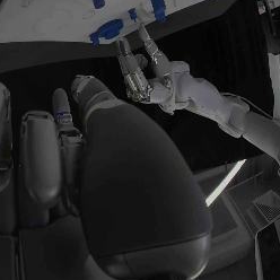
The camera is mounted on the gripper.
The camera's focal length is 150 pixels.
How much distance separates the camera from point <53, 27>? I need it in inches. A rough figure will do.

7 inches

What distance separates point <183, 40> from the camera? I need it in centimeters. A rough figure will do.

128 centimeters

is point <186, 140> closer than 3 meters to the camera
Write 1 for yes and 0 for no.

1

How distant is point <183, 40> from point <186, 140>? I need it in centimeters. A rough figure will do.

74 centimeters

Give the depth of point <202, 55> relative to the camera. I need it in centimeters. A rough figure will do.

146 centimeters

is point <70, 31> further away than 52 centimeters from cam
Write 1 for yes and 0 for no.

0

